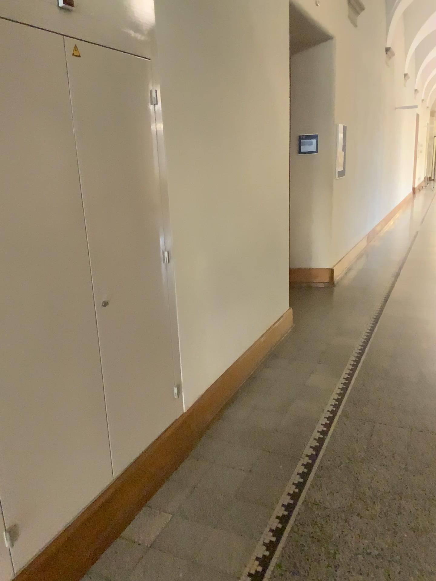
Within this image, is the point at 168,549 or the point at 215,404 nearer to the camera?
the point at 168,549

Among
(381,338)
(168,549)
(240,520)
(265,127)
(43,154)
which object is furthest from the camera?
(381,338)

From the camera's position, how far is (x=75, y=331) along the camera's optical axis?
1.77m

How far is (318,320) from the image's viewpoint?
4.53 metres

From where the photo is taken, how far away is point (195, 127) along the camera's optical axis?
8.25 feet

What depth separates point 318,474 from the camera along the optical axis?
2.36m

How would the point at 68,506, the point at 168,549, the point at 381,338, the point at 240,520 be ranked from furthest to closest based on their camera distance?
the point at 381,338 > the point at 240,520 > the point at 168,549 > the point at 68,506

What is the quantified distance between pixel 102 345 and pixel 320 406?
1632 millimetres

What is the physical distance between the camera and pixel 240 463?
2463 mm

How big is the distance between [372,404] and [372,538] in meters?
1.13

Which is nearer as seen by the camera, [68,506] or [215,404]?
[68,506]

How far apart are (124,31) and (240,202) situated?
4.64 feet

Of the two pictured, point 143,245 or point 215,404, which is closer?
point 143,245

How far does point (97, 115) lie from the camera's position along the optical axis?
5.88 feet

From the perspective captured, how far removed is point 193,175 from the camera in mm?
2537

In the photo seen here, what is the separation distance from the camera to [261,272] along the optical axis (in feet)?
11.5

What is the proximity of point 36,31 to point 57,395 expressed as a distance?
1195 mm

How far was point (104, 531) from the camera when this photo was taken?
6.40 feet

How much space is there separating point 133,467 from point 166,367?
48 centimetres

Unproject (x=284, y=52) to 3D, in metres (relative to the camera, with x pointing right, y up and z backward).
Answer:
(0.47, 1.63, -3.38)

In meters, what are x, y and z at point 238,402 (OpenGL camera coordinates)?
(0.14, -0.75, -3.09)

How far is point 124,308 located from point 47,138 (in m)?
0.76

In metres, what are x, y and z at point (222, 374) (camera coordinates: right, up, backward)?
(0.03, -0.57, -3.05)
